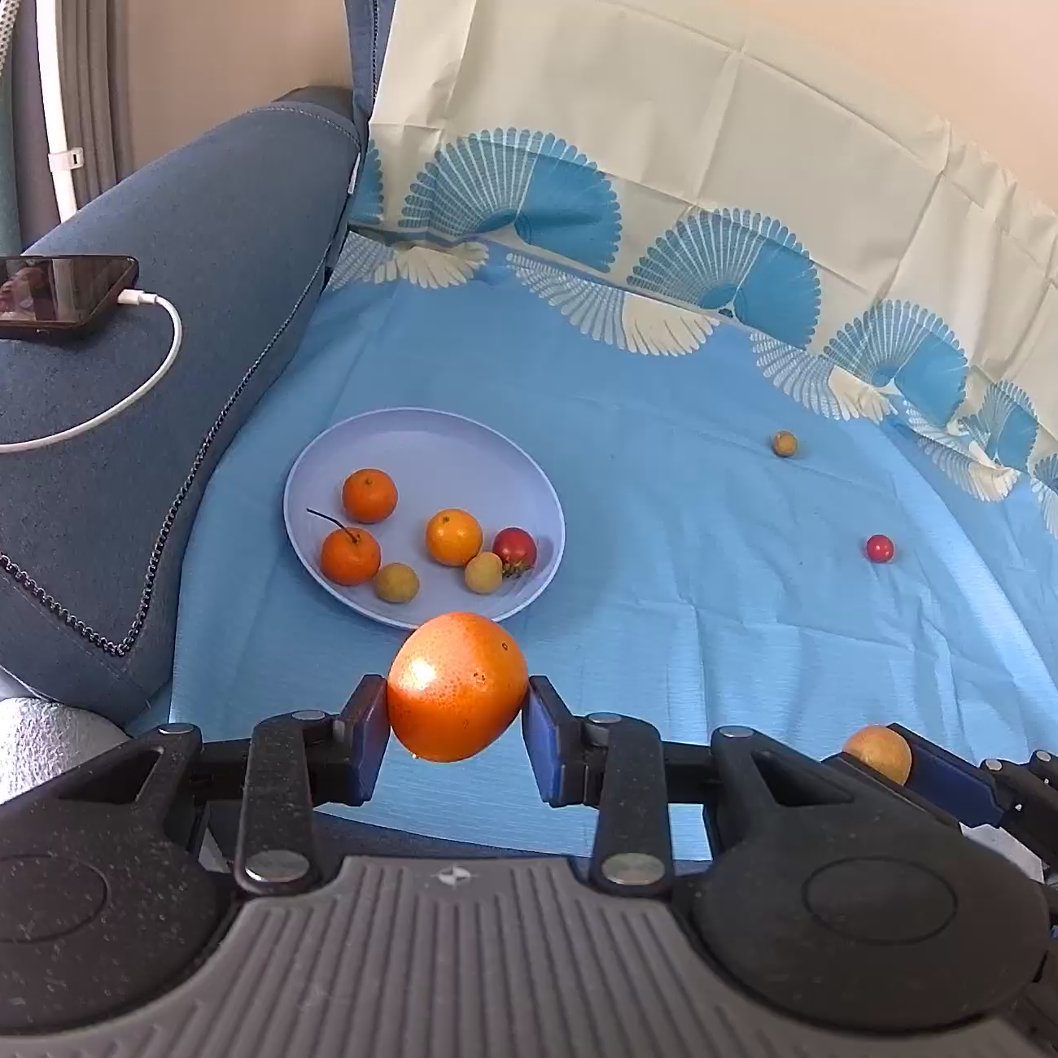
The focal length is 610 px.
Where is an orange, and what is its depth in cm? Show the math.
Position in the image: (456, 684)
Edge pixels: (403, 645), (503, 729)
Apparent size = √((503 - 403)² + (729 - 645)²) = 131 px
Real size ≈ 3.0 cm
Depth = focal length · real size / apparent size = 610 · 3.0 / 131 = 14.0 cm
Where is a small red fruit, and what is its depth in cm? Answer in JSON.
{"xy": [514, 545], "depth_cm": 41.6}
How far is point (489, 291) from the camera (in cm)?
65.0
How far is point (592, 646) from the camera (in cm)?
41.0
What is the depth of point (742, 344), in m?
0.666
